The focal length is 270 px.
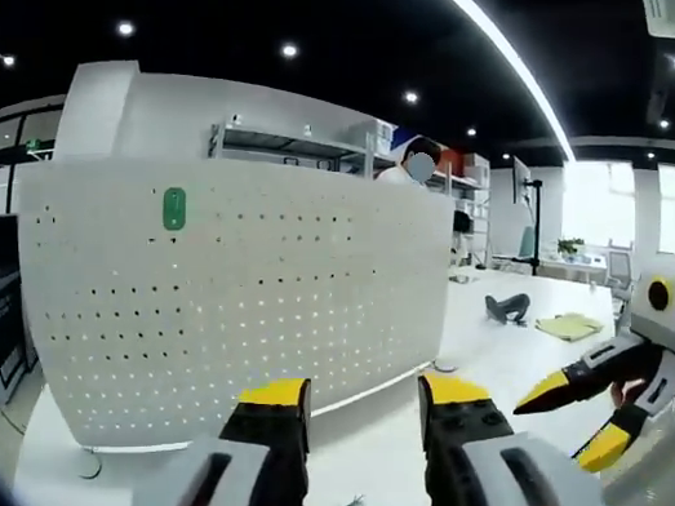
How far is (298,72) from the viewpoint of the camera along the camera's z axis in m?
2.693

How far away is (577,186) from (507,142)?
5.848 feet

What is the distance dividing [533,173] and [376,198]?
19.835 feet

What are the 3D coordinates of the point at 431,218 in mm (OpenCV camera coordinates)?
(176, -64, 487)

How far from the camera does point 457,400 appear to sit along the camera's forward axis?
70mm

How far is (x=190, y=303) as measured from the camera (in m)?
0.271

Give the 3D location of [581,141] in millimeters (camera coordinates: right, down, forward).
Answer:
(4293, -2011, 3077)

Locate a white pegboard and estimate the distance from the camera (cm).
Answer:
(238, 296), 30.4 cm

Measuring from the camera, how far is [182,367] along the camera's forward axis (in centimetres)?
26.8

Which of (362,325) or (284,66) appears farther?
(284,66)

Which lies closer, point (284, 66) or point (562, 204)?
point (284, 66)

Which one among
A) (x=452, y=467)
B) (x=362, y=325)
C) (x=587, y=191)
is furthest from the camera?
(x=587, y=191)

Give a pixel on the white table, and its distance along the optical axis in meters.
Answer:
[507,347], 0.586 meters

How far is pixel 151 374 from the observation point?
24.6 cm

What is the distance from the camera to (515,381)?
1.397ft

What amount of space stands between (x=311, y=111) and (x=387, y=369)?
3119mm

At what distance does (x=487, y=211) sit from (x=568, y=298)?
3.954 meters

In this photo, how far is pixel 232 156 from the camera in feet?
8.102

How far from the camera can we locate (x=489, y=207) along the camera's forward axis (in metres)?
4.604
